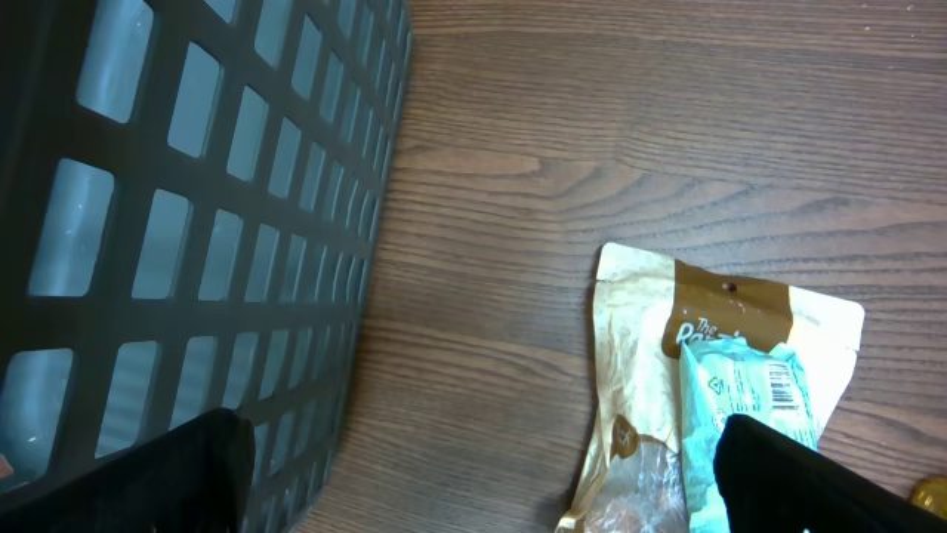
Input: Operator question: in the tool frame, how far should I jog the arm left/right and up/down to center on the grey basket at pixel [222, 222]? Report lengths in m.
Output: left: 0.072 m, up: 0.023 m
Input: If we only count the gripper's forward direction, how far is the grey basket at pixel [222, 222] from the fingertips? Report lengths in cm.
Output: 5.8 cm
